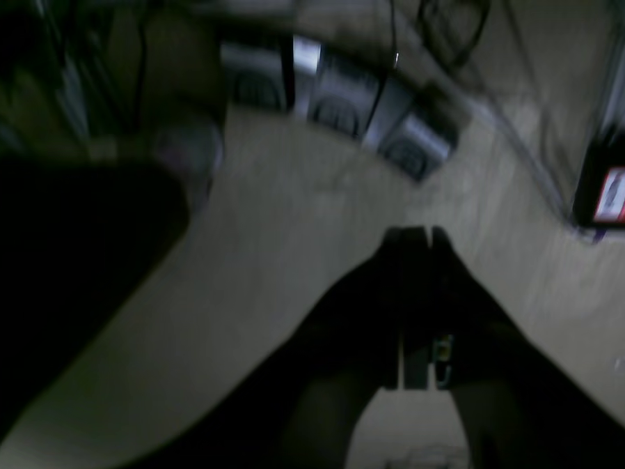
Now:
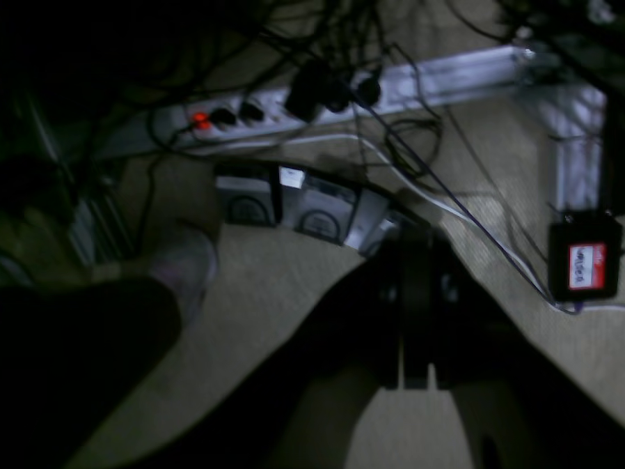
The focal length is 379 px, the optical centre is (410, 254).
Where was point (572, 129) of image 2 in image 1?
out of view
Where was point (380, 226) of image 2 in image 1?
[403, 123]
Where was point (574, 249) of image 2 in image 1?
[613, 172]
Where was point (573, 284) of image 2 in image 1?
[601, 210]
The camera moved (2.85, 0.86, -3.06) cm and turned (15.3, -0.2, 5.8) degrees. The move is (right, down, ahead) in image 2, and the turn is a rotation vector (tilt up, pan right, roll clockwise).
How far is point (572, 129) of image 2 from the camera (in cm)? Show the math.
In image 1: out of view, so can't triangulate
Depth ≈ 51.3 cm
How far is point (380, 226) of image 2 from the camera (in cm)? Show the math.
In image 1: (403, 123)
Lens distortion: small
With the camera's turn undone = (403, 123) rotated by (-15.3, 0.2, -5.8) degrees = (397, 230)
Disparity in x = 397 - 380 = 17 px
Pixels from centre = 397 - 410 = -13 px
Depth = (focal length * move right - pixels from centre * move ahead) / disparity = (379 * 2.85 - (-13) * (-3.06)) / 17 = (1080.15 - 39.78) / 17 = 1040.37 / 17 = 61.2 cm
